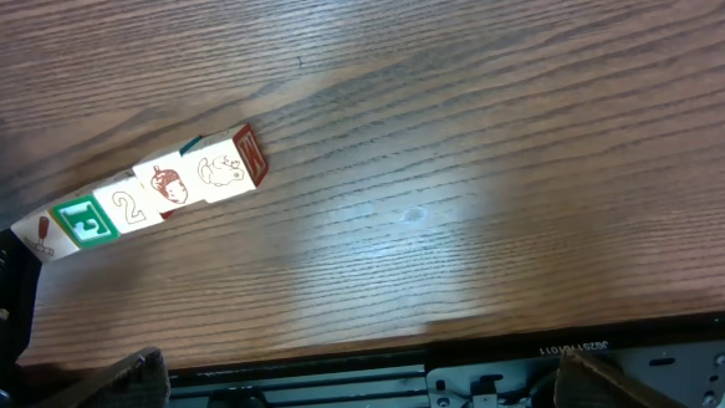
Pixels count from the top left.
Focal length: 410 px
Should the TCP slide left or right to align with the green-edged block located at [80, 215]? Left.
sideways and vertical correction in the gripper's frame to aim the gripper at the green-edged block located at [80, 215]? Left: 16.1 centimeters; down: 2.1 centimeters.
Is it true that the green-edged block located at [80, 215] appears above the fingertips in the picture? Yes.
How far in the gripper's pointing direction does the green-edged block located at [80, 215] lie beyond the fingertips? 13.8 centimeters.
